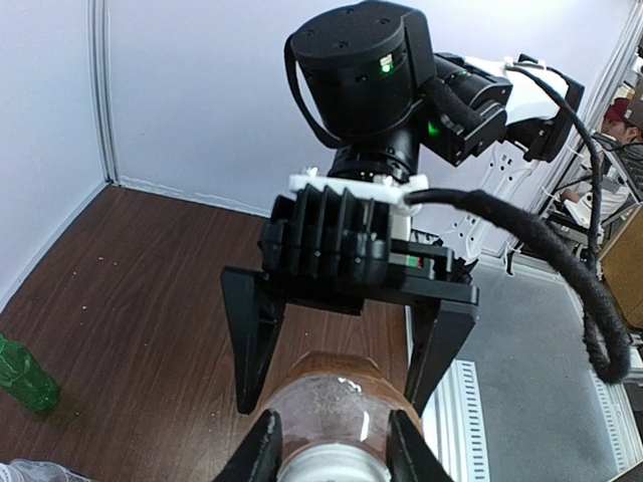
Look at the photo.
dist the surface at <341, 25> to the surface at <196, 460>?
A. 167.6 cm
B. 70.5 cm
C. 45.7 cm
D. 108.7 cm
C
If I'm looking through this camera, how far away is the surface at <264, 314>?
A. 38.2 cm
B. 18.8 cm
C. 4.6 cm
D. 9.3 cm
B
how much behind the surface at <196, 460> is the surface at <558, 412>
A. 14.1 cm
B. 22.0 cm
C. 9.1 cm
A
I'd like the distance from the camera to the surface at <314, 41>.
A. 29.9 cm
B. 14.3 cm
C. 6.8 cm
D. 62.6 cm
B
